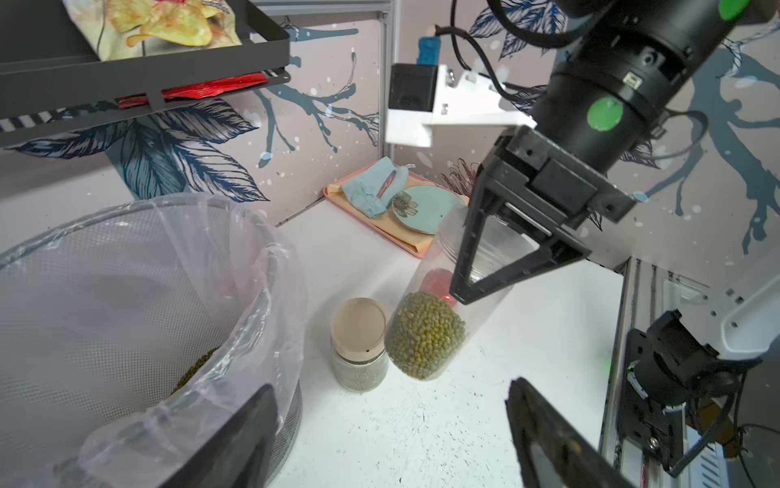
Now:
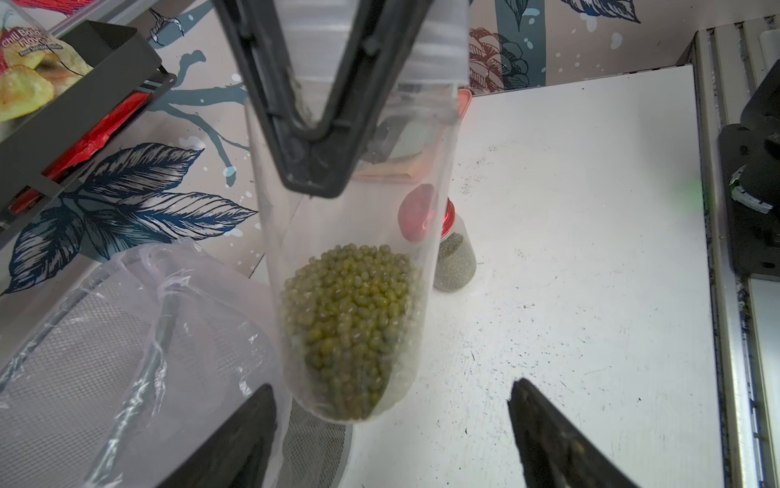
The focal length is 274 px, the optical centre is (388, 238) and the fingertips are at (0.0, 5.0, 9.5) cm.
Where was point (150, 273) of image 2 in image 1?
[231, 226]
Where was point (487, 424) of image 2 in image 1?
[419, 480]
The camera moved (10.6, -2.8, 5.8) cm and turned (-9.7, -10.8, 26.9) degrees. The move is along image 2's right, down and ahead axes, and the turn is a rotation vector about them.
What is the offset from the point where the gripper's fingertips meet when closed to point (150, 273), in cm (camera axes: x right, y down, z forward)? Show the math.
In image 1: (231, 226)
Lens distortion: small
Without the rotation = (231, 226) rotated by (9.7, 10.8, -26.9) degrees = (292, 239)
Shift in x = 292 - 150 = 142 px
Pixels from centre = 292 - 388 = -96 px
Depth = (focal length * move right - pixels from centre * move ahead) / shift = (274 * 10.6 - (-96) * 5.8) / 142 = (2904.4 - (-556.8)) / 142 = 3461.2 / 142 = 24.4 cm
Right of the camera ≈ -21.2 cm
Down from the camera ≈ 2.9 cm
Offset = (right, down, depth) - fingertips = (-21.2, 2.9, 24.4) - (0.0, 5.0, 9.5) = (-21.2, -2.1, 14.9) cm
Would closing now pinch that exact spot? no
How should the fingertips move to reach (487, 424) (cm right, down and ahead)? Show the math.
In image 1: (419, 480)
Lens distortion: small, but non-square pixels can throw off triangulation
Depth ≈ 29.9 cm
Right of the camera ≈ 10.8 cm
Down from the camera ≈ 19.0 cm
Offset = (right, down, depth) - fingertips = (10.8, 19.0, 29.9) - (0.0, 5.0, 9.5) = (10.8, 14.0, 20.4) cm
Would closing now pinch that exact spot? no
